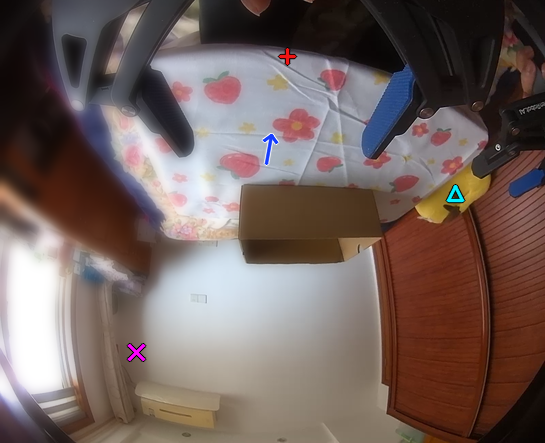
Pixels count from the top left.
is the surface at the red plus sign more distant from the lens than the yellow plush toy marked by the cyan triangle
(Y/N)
N
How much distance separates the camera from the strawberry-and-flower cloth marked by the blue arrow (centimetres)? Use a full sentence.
From the lens, the strawberry-and-flower cloth marked by the blue arrow is about 31.6 centimeters away.
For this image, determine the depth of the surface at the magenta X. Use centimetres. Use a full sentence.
The camera is separated from the surface at the magenta X by 150.2 centimeters.
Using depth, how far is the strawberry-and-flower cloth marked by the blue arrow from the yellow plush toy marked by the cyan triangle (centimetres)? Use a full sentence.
distance from the strawberry-and-flower cloth marked by the blue arrow to the yellow plush toy marked by the cyan triangle is roughly 73.1 centimeters
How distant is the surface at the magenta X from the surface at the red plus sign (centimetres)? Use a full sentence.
The direct distance between the surface at the red plus sign and the surface at the magenta X works out to 259.0 centimeters.
